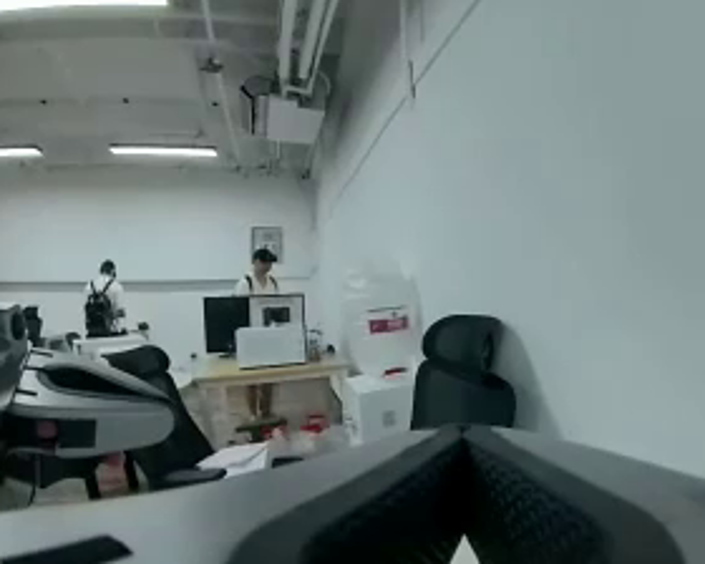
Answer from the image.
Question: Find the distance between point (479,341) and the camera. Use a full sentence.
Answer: Point (479,341) sits 0.980 meters from the camera.

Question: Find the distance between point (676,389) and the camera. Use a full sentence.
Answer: Point (676,389) sits 0.475 meters from the camera.

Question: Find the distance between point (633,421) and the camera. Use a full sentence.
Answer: Point (633,421) sits 0.568 meters from the camera.

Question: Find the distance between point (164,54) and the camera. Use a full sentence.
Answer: Point (164,54) sits 3.549 meters from the camera.

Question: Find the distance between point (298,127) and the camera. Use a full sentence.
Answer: Point (298,127) sits 4.036 meters from the camera.

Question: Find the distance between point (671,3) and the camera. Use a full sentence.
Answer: Point (671,3) sits 0.399 meters from the camera.

